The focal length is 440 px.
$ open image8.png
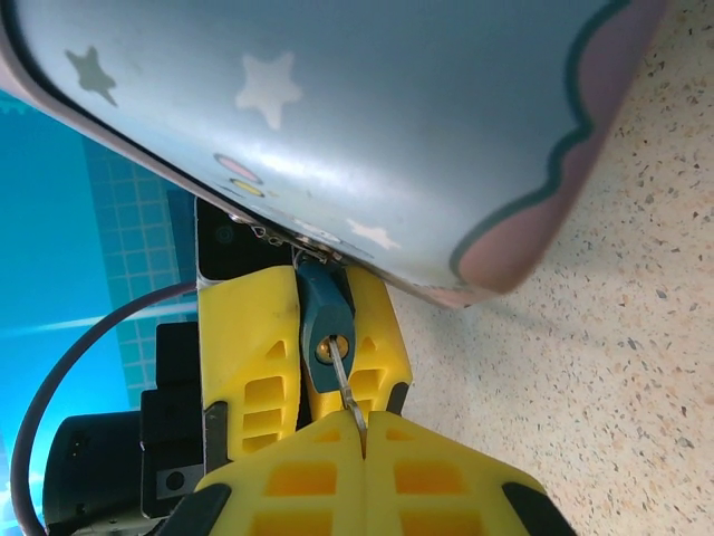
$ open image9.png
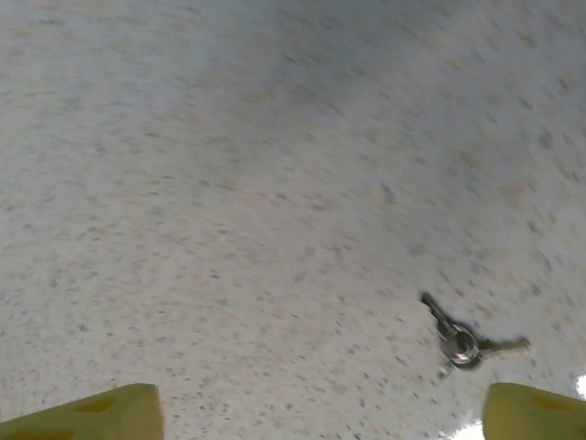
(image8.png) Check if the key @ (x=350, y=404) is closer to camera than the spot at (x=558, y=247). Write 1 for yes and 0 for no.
1
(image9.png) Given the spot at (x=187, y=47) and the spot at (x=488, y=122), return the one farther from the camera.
spot at (x=187, y=47)
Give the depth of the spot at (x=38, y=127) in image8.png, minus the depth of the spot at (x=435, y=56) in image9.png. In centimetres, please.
49
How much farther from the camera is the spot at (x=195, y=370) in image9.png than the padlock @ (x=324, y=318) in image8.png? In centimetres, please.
12
